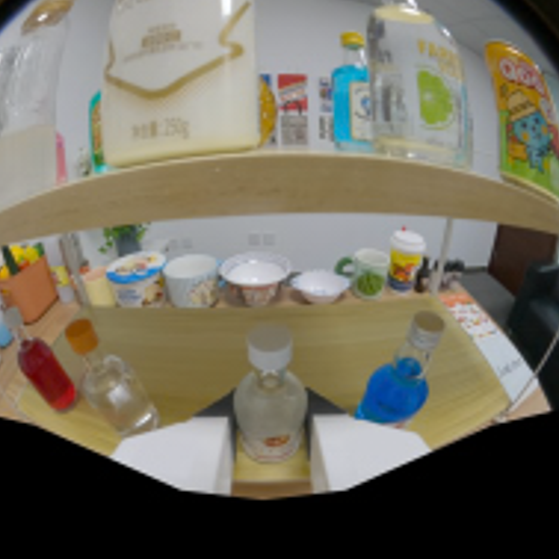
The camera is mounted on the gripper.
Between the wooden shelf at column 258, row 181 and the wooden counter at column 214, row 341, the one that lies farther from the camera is the wooden counter.
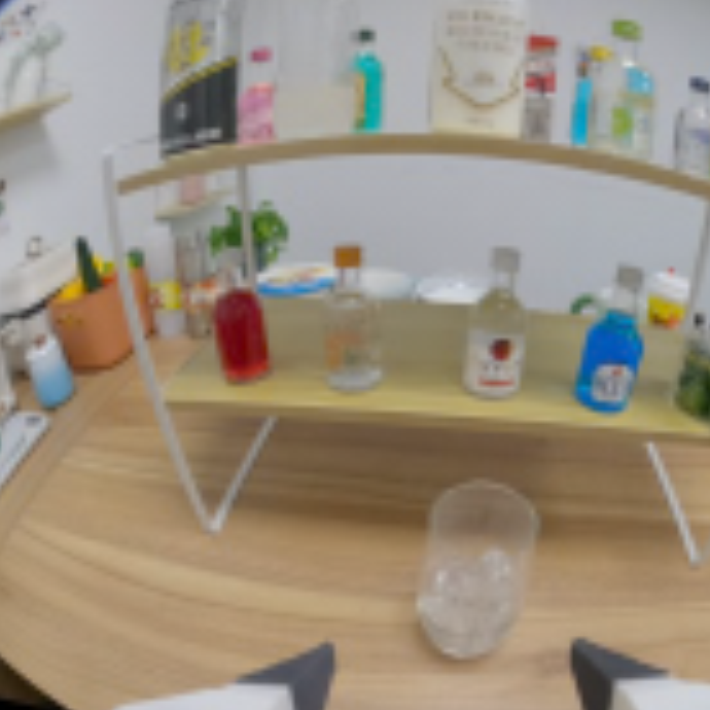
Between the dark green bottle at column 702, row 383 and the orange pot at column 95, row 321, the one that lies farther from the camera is the orange pot.
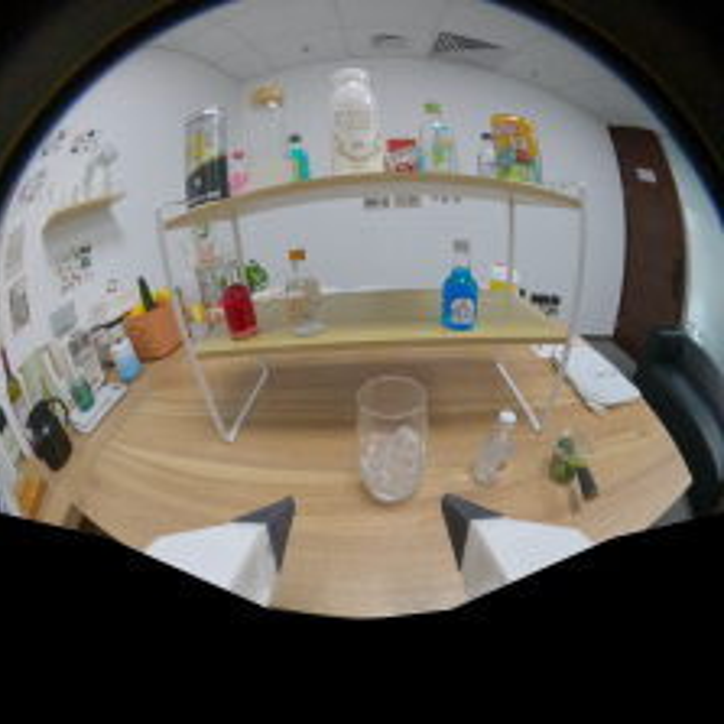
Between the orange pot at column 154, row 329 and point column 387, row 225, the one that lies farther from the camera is point column 387, row 225.
